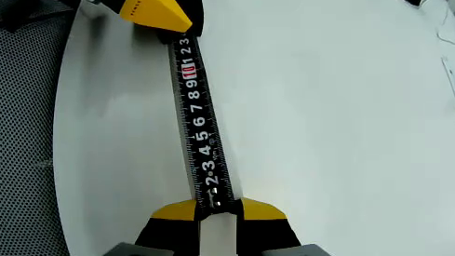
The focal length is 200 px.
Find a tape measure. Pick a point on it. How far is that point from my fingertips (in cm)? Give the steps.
Where the fingertips would meet: pixel (224, 191), depth ≈ 12.5 cm
Tape measure: pixel (199, 130), depth ≈ 12.0 cm
Forward = object depth - fingertip depth = 12.0 - 12.5 = -0.5 cm
Right of the fingertips ≈ -1.6 cm
Down from the fingertips ≈ -4.4 cm
Distance = √(forward² + right² + down²) = √((-0.5)² + (-1.6)² + (-4.4)²) = 4.7 cm
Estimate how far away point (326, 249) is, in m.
0.109
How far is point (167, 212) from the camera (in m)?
0.083
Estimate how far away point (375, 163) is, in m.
0.130
